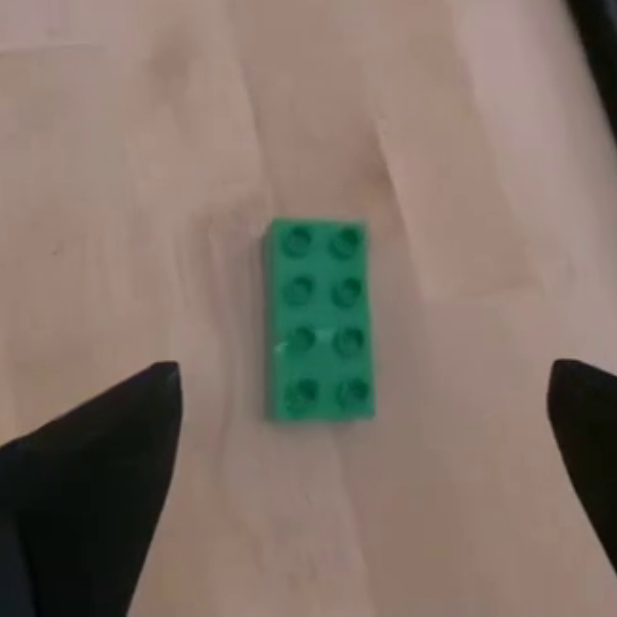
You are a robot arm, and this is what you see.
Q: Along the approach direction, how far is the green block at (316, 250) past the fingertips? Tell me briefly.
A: To be level with the green block at (316, 250), the gripper must still advance 0.079 metres.
